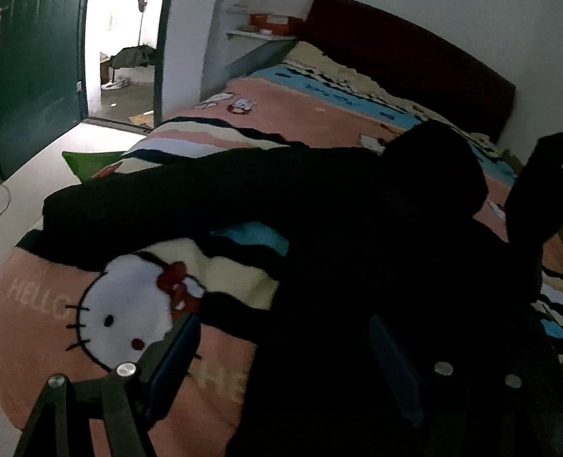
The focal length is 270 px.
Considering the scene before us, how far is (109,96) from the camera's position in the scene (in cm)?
181.6

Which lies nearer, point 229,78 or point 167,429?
point 167,429

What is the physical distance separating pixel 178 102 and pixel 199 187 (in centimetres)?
118.9

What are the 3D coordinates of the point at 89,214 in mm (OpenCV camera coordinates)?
(-233, -20, 265)

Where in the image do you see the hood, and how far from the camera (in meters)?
[433, 168], 0.547 meters

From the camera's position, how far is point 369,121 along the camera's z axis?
0.91m

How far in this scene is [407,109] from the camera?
1267 mm

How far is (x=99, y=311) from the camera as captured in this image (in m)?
0.21

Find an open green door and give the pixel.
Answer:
(28, 59)

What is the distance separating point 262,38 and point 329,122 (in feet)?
2.60

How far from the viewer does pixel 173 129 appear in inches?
21.00

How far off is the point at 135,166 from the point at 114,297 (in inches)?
11.06

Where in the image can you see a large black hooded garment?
[354,233]

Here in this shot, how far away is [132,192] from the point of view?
31.1 cm

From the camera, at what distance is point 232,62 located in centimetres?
126.7

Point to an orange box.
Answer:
(269,22)

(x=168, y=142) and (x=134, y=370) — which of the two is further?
(x=168, y=142)

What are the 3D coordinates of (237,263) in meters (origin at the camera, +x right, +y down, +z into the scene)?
(-0.050, 0.040, 0.298)

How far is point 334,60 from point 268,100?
3.099 ft

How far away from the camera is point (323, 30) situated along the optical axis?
130.2 cm

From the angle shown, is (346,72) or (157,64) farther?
(346,72)
